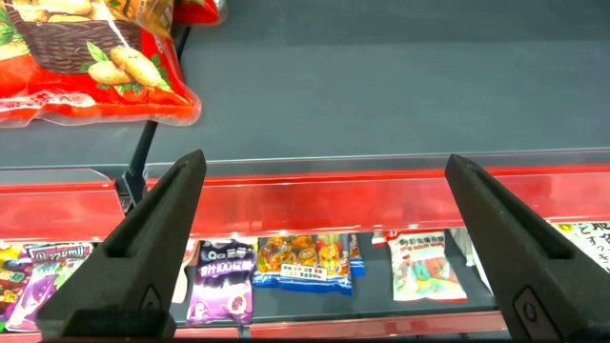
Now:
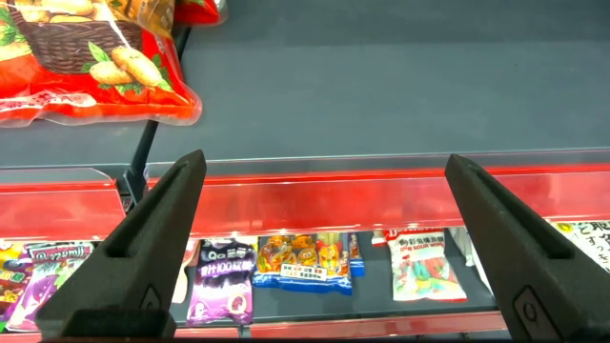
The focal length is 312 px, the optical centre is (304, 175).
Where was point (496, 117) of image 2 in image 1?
[497, 117]
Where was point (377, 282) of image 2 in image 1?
[378, 282]
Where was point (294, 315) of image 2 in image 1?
[293, 315]
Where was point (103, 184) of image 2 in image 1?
[102, 185]
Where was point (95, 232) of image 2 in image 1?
[94, 232]
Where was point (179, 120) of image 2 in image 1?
[179, 120]
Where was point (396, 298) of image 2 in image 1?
[396, 298]
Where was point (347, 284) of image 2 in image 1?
[347, 284]
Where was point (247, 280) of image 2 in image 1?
[247, 280]
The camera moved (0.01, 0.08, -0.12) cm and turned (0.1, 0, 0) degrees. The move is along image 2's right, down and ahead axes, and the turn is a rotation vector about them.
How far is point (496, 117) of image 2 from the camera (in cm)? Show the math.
In image 1: (497, 117)
Lens distortion: small
With the camera's turn undone = (497, 117) rotated by (-0.1, 0, 0) degrees = (497, 118)
Disparity in x = 497 - 496 = 1 px, too small to triangulate
Estimated depth ~ 20.7 cm
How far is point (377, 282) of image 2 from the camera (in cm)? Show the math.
In image 1: (378, 282)
Lens distortion: small
With the camera's turn undone = (378, 282) rotated by (-0.1, 0, 0) degrees = (378, 283)
Disparity in x = 378 - 377 = 1 px, too small to triangulate
Estimated depth ~ 55.0 cm
